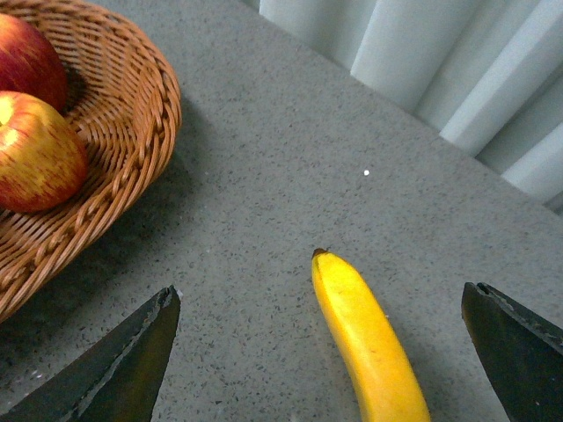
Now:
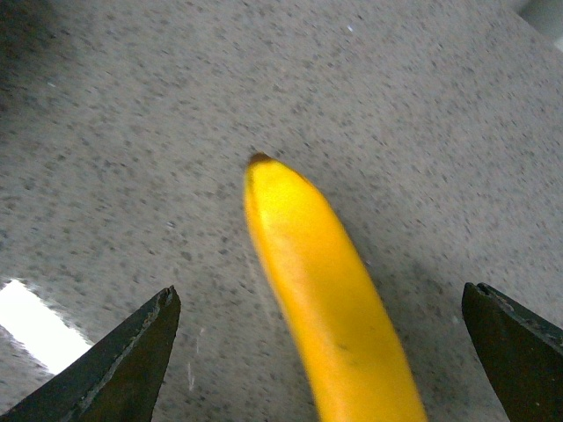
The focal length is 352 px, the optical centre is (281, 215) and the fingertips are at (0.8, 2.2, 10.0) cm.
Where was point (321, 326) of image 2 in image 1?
[359, 340]
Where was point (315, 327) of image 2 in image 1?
[355, 342]
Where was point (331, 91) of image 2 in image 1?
[357, 210]
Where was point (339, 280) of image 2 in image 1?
[368, 316]
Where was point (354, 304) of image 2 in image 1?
[379, 328]
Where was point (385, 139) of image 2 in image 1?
[392, 239]
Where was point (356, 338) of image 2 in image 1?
[380, 346]
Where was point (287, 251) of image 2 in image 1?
[339, 300]
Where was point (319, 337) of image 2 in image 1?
[358, 347]
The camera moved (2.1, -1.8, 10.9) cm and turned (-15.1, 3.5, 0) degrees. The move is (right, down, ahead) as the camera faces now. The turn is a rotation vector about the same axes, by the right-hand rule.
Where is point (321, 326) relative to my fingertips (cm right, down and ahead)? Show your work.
Same point in image 1: (359, 340)
Lens distortion: small
Corrected for the turn = (359, 340) rotated by (15.1, -3.5, 0) degrees = (333, 242)
Disparity in y = 242 − 326 = -84 px
Pixels from centre = 242 − 215 = 27 px
Depth = (focal length × move down − pixels from centre × move ahead) / disparity = (352 × (-1.8) − 27 × 10.9) / (-84) = (-633.6 − 294.3) / (-84) = -927.9 / (-84) = 11.0 cm
Right of the camera = (x − centre x) × depth / focal length = (321 − 281) × 11.0 / 352 = 1.2 cm
Down from the camera = (y − centre y) × depth / focal length = (326 − 215) × 11.0 / 352 = 3.5 cm
Offset = (right, down, depth) − fingertips = (1.2, 3.5, 11.0) − (0.8, 2.2, 10.0) = (0.4, 1.3, 1.0) cm
Would the fingertips close on that exact spot? maybe
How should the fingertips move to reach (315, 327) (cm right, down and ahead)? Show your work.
Same point in image 1: (355, 342)
Lens distortion: small
Corrected for the turn = (355, 342) rotated by (15.1, -3.5, 0) degrees = (329, 243)
Disparity in y = 243 − 327 = -84 px
Pixels from centre = 243 − 215 = 28 px
Depth = (focal length × move down − pixels from centre × move ahead) / disparity = (352 × (-1.8) − 28 × 10.9) / (-84) = (-633.6 − 305.2) / (-84) = -938.8 / (-84) = 11.2 cm
Right of the camera = (x − centre x) × depth / focal length = (315 − 281) × 11.2 / 352 = 1.1 cm
Down from the camera = (y − centre y) × depth / focal length = (327 − 215) × 11.2 / 352 = 3.6 cm
Offset = (right, down, depth) − fingertips = (1.1, 3.6, 11.2) − (0.8, 2.2, 10.0) = (0.3, 1.4, 1.2) cm
Would the fingertips close on that exact spot? maybe
